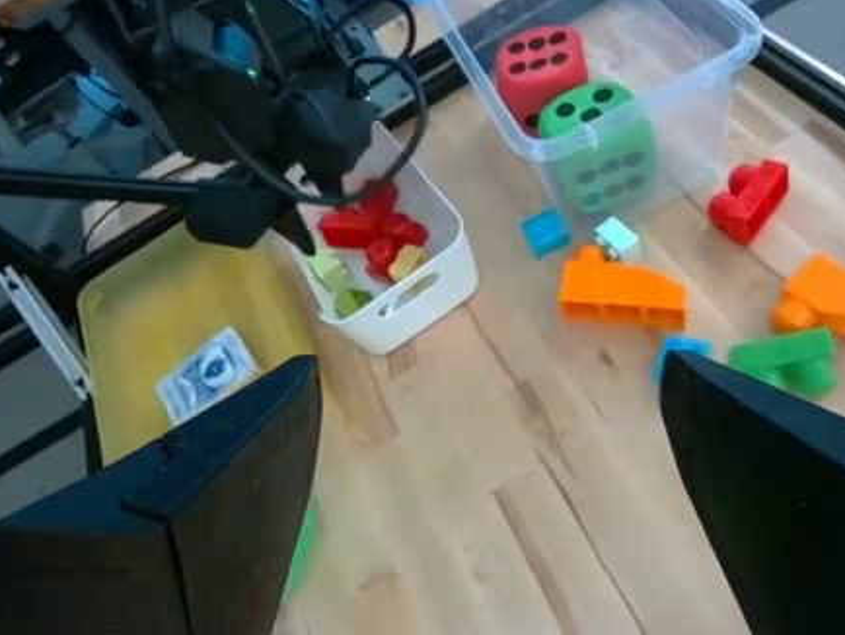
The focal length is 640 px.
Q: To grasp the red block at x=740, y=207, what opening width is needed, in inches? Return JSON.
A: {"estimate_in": 1.7}
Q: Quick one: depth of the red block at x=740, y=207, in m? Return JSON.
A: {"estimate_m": 0.487}
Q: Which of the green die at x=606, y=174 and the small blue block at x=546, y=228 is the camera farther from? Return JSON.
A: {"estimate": "small blue block"}
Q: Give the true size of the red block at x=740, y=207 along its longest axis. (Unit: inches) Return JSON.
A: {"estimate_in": 2.6}
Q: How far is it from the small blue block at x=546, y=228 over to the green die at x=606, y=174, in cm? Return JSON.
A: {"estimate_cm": 9.2}
